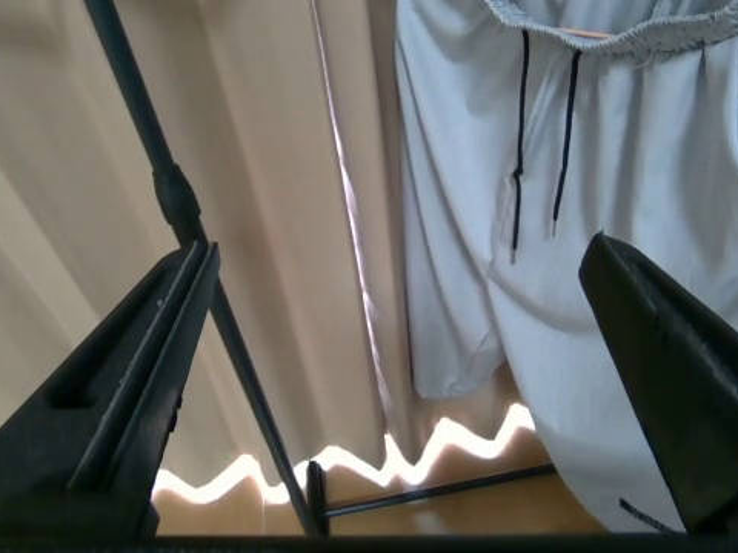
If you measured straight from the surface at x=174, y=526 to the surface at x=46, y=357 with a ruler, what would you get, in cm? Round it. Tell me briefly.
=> The 3D distance between the surface at x=174, y=526 and the surface at x=46, y=357 comes to 48 centimetres.
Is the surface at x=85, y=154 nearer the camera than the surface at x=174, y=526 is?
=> yes
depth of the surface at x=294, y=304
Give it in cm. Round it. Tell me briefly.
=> The surface at x=294, y=304 lies at roughly 77 centimetres from the camera.
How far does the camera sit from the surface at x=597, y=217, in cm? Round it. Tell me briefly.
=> Seen from the camera, the surface at x=597, y=217 lies at a depth of 45 centimetres.
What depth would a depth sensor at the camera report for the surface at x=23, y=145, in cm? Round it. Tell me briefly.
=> In this image, the depth of the surface at x=23, y=145 is roughly 52 centimetres.
